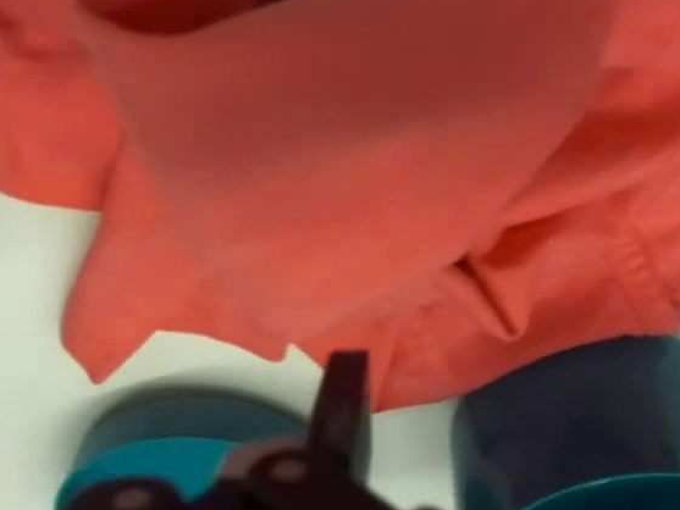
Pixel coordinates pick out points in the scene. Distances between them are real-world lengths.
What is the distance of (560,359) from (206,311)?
4.94 inches

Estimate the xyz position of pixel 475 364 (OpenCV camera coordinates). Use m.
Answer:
(0.049, 0.040, 0.321)

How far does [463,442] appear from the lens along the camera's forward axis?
1.065 ft

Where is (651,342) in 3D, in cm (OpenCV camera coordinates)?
(11.3, 3.2, 31.4)

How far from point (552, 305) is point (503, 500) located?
0.234ft

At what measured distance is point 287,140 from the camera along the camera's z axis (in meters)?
0.20

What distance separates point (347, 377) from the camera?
0.469ft

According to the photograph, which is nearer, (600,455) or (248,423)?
(600,455)

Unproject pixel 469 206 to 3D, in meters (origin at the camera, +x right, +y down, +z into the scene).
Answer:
(0.034, -0.013, 0.230)

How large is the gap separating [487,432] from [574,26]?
0.480 ft

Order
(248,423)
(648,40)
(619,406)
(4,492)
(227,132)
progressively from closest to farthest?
1. (227,132)
2. (648,40)
3. (619,406)
4. (248,423)
5. (4,492)

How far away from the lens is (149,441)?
13.27 inches

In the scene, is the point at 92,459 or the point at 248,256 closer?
the point at 248,256

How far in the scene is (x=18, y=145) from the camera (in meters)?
0.27

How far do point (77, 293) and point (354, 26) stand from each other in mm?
149

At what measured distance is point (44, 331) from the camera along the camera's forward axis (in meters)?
0.34

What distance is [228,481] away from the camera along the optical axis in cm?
12.1

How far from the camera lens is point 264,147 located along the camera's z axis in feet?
0.67

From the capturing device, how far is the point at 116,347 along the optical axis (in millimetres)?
318

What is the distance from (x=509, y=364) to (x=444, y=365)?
0.02m

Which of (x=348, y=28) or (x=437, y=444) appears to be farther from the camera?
(x=437, y=444)

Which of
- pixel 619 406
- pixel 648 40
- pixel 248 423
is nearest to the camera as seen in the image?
pixel 648 40

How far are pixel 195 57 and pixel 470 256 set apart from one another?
0.12 m
